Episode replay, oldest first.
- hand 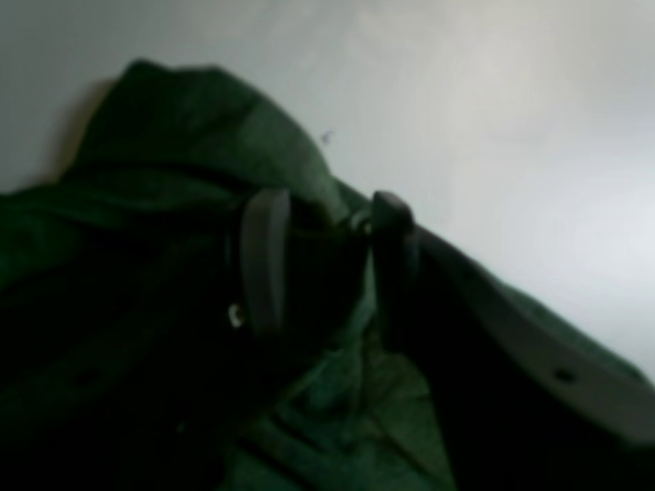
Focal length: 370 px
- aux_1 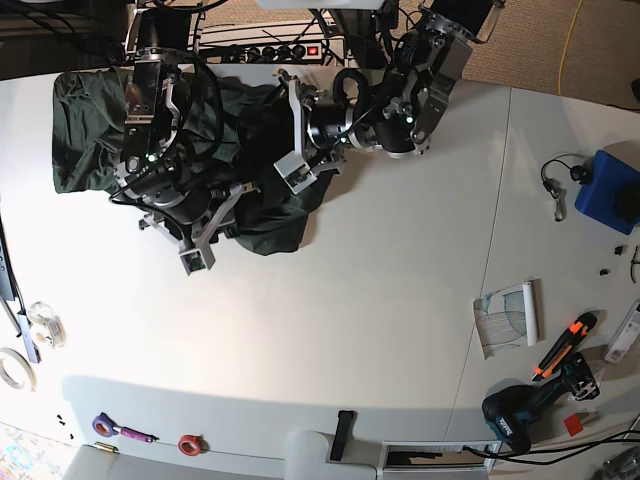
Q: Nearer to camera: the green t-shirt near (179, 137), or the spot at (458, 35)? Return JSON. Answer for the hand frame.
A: {"value": "green t-shirt near (179, 137)"}
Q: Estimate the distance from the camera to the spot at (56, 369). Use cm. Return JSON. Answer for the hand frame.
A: {"value_cm": 5.6}
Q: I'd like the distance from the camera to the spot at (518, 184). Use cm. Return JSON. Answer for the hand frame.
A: {"value_cm": 15.9}
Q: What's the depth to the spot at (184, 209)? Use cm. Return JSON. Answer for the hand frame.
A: {"value_cm": 12.7}
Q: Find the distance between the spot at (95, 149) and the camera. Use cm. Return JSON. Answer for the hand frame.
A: {"value_cm": 13.4}
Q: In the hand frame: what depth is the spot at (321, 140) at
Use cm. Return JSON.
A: {"value_cm": 15.7}
